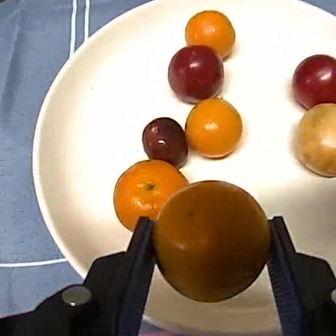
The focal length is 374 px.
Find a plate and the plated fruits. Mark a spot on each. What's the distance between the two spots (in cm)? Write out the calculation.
Plate: at (88, 85), depth ≈ 25.6 cm
Plated fruits: at (209, 128), depth ≈ 22.3 cm
Difference in the image plane ≈ 9.2 cm
Depth difference = 25.6 − 22.3 = 3.3 cm
Straight-line distance = √(difference in the image plane² + depth difference²) = √(9.2² + 3.3²) = 9.8 cm
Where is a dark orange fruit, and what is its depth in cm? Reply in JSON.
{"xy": [212, 240], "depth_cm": 10.0}
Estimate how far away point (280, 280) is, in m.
0.097
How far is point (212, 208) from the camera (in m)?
0.105
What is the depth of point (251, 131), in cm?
25.3
